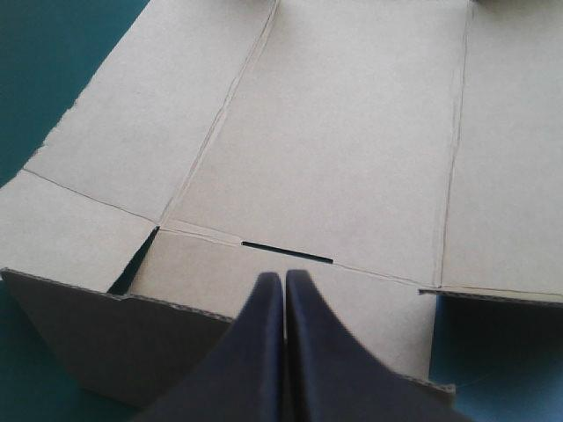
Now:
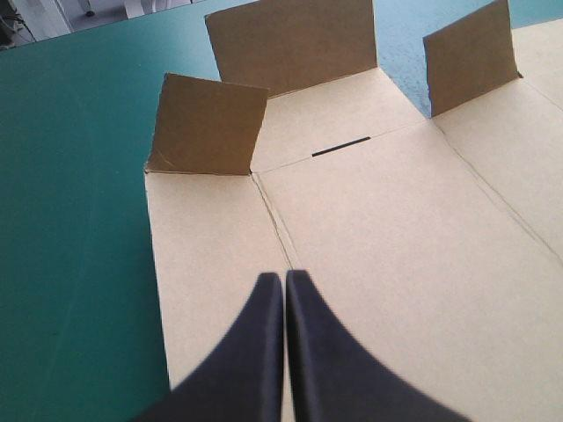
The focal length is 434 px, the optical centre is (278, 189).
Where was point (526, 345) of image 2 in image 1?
out of view
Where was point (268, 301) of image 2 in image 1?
on the gripper
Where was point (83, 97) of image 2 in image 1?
[65, 15]
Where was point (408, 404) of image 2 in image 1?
on the gripper
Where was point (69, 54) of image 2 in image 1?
out of view
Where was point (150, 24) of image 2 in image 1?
out of view
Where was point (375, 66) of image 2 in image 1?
out of view
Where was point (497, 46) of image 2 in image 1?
out of view
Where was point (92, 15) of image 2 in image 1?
out of view
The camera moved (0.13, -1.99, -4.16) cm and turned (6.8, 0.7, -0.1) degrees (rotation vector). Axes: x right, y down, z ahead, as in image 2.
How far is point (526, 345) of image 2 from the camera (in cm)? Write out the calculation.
In image 1: out of view, so can't triangulate
Depth ≈ 26.6 cm
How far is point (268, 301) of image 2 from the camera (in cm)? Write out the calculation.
In image 1: it moves with the camera, so can't triangulate
Depth ≈ 9.7 cm
